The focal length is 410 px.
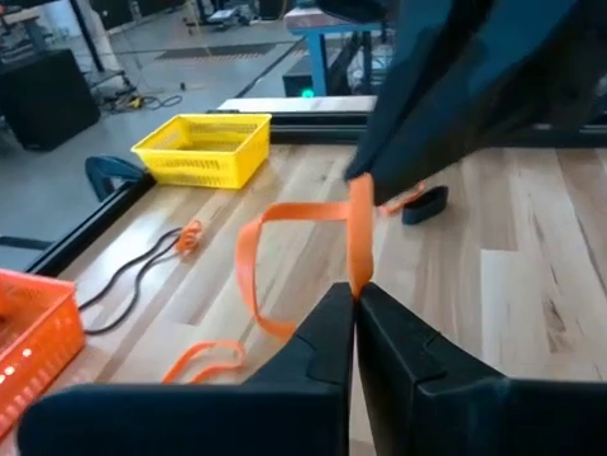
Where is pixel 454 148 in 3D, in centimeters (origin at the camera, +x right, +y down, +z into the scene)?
(4.4, -2.3, 11.8)

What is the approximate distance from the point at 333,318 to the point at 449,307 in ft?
0.874

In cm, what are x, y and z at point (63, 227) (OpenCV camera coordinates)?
(-125.8, -0.3, 218.9)

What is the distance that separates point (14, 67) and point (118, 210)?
3.133 metres

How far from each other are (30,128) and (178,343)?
338.6cm

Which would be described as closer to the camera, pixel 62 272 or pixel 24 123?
pixel 62 272

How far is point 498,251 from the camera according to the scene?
36.0 cm

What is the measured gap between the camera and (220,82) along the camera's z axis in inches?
151.27

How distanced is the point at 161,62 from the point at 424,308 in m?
5.065

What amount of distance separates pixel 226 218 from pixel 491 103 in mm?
381

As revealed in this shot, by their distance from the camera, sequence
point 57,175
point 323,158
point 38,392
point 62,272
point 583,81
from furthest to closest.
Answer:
point 57,175 > point 323,158 > point 62,272 > point 38,392 > point 583,81

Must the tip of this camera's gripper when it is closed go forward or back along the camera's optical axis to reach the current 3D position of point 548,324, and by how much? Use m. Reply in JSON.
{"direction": "forward", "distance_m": 0.183}

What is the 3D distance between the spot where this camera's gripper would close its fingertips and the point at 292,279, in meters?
0.265

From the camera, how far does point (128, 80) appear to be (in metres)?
4.196

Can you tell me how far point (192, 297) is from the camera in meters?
0.373

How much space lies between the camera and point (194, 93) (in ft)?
12.173

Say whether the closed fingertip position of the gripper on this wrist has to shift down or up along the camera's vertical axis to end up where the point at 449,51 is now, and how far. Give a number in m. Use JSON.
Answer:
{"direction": "up", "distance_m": 0.073}

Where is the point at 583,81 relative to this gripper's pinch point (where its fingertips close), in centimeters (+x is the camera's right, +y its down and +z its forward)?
(6.8, -6.3, 0.8)

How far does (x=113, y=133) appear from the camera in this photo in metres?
3.202

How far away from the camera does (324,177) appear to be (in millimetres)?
509

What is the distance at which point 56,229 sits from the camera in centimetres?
219.3

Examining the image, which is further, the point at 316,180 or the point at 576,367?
the point at 316,180

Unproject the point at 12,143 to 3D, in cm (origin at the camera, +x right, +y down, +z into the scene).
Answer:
(-233.9, -67.6, 335.7)

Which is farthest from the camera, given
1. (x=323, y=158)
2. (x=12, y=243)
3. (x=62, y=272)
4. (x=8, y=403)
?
(x=12, y=243)

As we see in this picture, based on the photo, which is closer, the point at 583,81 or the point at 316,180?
the point at 583,81

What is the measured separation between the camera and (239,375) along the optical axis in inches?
11.73

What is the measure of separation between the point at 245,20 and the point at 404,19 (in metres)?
6.152
